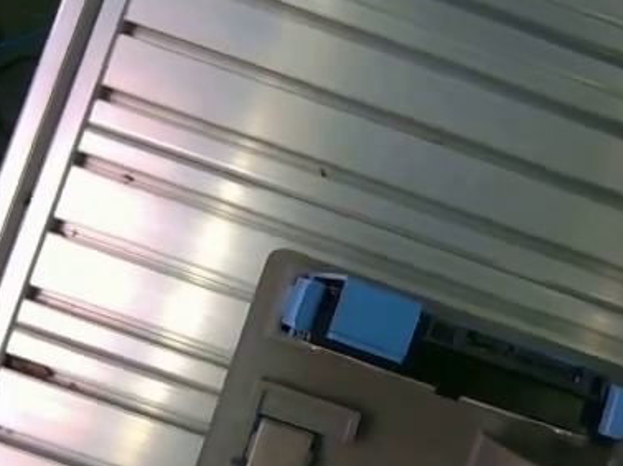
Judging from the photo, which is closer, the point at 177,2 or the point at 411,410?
the point at 411,410

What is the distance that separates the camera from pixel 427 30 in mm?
387

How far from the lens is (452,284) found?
372 millimetres

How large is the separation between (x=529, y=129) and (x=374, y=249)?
114 millimetres

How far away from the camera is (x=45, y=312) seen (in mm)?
362

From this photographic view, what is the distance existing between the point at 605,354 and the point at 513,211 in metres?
0.098

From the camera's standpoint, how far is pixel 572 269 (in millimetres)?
375

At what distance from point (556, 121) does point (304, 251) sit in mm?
164

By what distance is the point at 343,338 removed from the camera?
0.206m

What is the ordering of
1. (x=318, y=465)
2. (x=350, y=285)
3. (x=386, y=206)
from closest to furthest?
(x=350, y=285), (x=318, y=465), (x=386, y=206)

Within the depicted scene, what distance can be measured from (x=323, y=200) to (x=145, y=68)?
0.126 metres

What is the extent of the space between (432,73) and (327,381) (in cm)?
18.6

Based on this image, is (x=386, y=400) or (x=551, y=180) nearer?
(x=386, y=400)

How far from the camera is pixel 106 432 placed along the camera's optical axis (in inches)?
13.99

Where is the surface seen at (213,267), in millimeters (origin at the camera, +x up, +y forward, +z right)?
(-20, 368, -55)

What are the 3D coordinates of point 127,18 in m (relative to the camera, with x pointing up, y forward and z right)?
(0.122, 0.381, -0.105)

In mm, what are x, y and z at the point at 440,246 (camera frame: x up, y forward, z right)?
(-8, 374, 74)

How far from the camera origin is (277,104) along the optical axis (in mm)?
379

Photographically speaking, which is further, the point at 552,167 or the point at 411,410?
the point at 552,167

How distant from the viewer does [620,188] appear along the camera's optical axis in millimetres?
381

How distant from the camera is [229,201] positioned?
37.3 cm

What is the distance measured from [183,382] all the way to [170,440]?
0.033 metres

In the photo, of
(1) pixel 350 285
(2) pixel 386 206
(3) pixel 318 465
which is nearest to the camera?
(1) pixel 350 285
